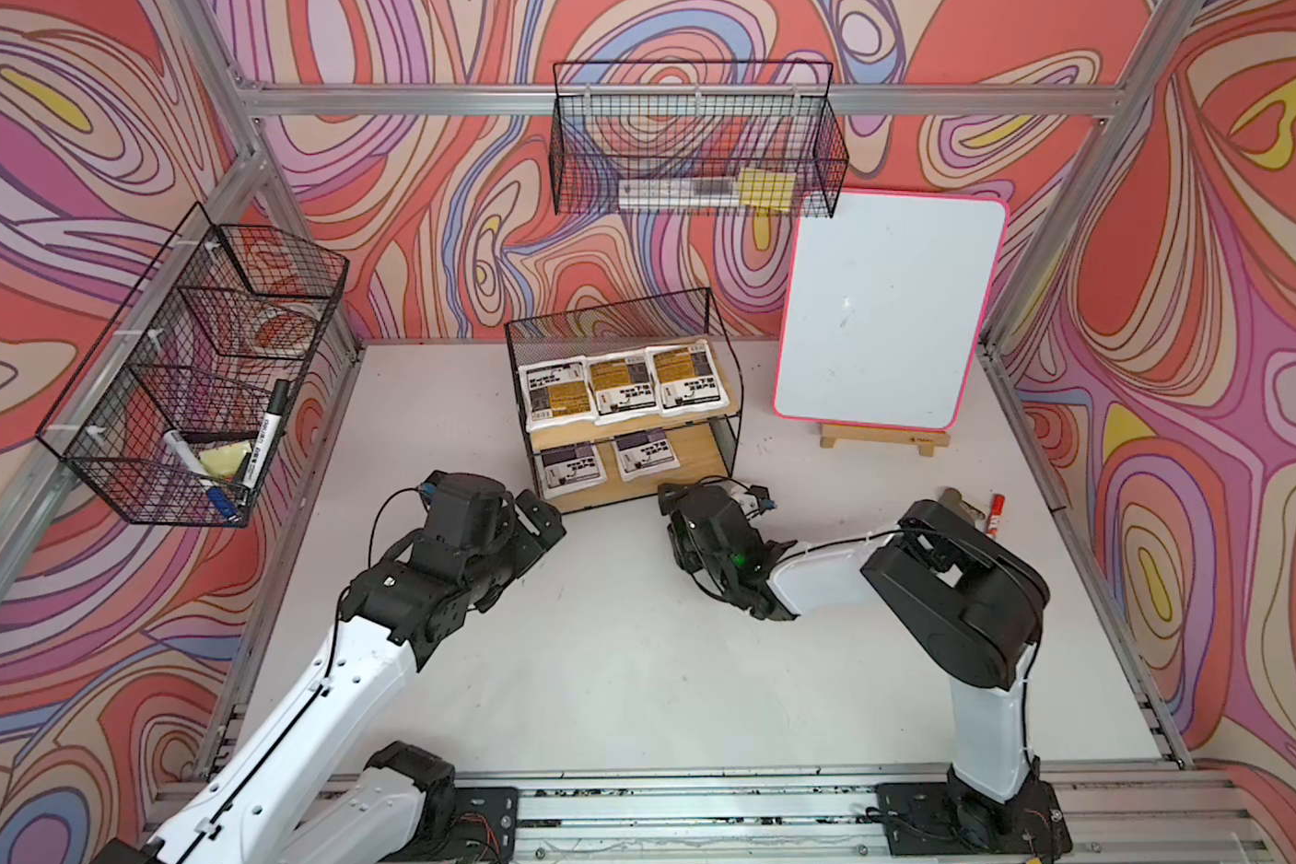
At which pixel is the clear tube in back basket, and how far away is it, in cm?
(647, 192), 83.1 cm
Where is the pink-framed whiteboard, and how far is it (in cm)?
(889, 296), 95.4 cm
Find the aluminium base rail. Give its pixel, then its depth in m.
(520, 850), 0.738 m
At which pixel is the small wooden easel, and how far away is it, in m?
(925, 440), 1.030 m
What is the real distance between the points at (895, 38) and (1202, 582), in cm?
77.7
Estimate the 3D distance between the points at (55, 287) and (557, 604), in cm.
64.9
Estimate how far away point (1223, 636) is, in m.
0.770
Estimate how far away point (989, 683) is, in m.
0.509
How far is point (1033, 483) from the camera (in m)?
1.047
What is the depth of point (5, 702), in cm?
59.6
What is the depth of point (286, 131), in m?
0.957
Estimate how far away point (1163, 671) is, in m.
0.877
